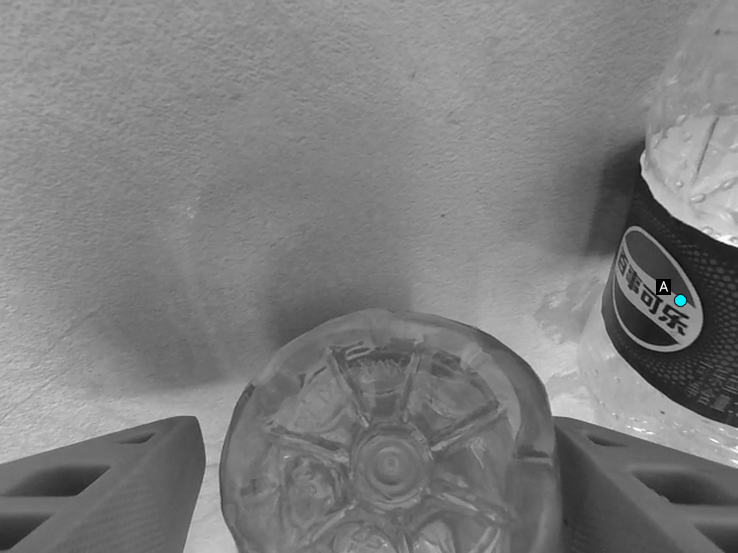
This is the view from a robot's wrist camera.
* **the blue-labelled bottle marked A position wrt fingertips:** right by 2 inches / up by 1 inch / forward by 0 inches
